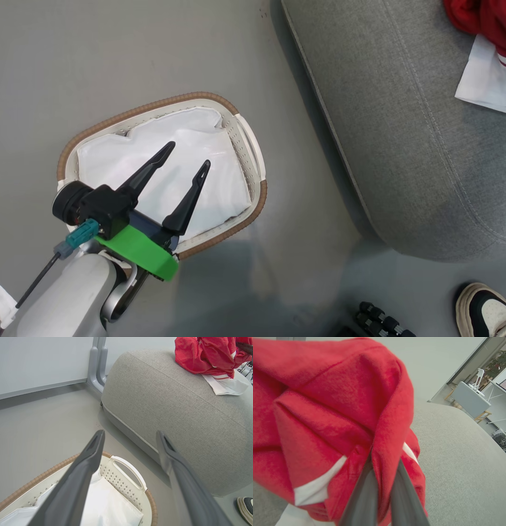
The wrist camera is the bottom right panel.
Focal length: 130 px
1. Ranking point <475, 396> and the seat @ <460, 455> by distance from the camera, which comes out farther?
point <475, 396>
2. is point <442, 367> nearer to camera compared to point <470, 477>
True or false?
False
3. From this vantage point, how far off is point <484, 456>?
Approximately 45.1 cm.
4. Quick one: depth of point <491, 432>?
Close to 254.4 cm.
